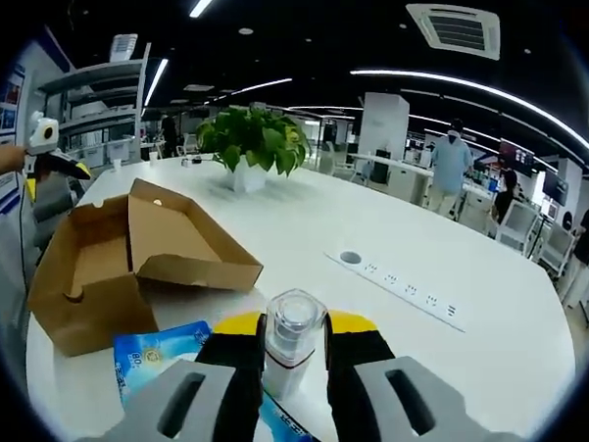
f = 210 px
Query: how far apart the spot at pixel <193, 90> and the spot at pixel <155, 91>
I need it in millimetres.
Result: 1203 millimetres.
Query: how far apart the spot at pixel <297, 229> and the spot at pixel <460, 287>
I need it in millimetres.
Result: 381 millimetres.
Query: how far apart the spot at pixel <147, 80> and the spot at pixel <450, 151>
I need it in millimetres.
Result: 6243 millimetres.
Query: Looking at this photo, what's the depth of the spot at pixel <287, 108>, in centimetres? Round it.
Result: 528 centimetres.
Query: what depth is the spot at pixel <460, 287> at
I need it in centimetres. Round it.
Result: 30 centimetres.
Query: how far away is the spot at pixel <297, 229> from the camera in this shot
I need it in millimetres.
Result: 467 millimetres.
